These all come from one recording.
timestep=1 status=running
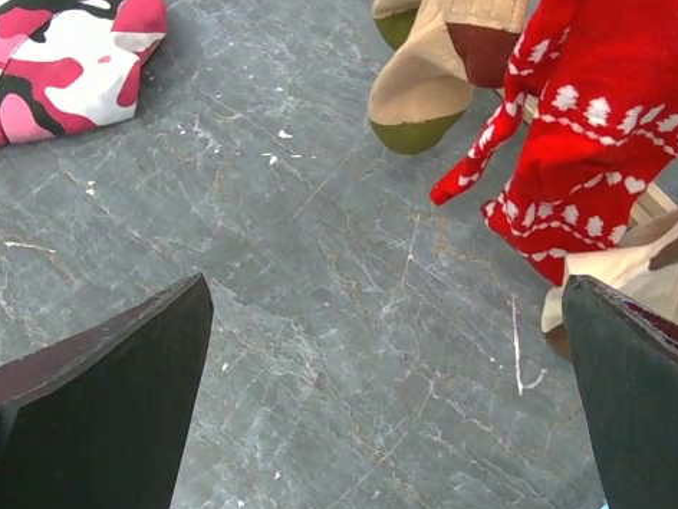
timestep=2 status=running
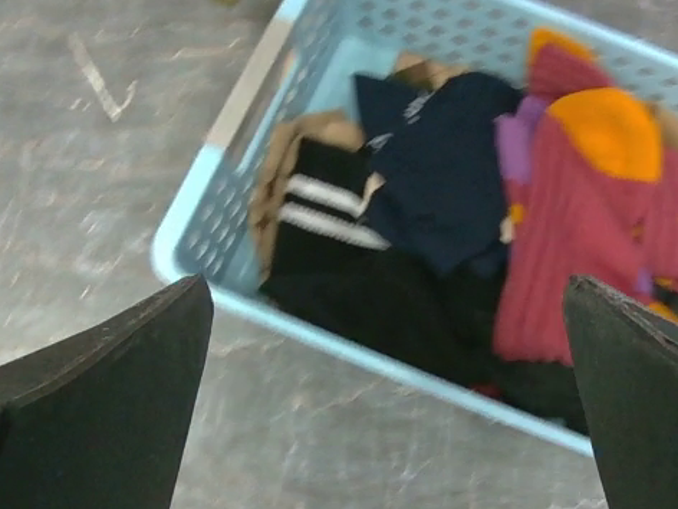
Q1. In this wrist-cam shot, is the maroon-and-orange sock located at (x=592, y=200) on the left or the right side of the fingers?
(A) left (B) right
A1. B

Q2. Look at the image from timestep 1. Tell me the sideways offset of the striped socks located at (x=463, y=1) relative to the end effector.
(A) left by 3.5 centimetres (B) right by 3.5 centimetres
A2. B

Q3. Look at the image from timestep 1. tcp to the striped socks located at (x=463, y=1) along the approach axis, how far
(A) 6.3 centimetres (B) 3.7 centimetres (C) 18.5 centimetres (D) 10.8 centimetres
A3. C

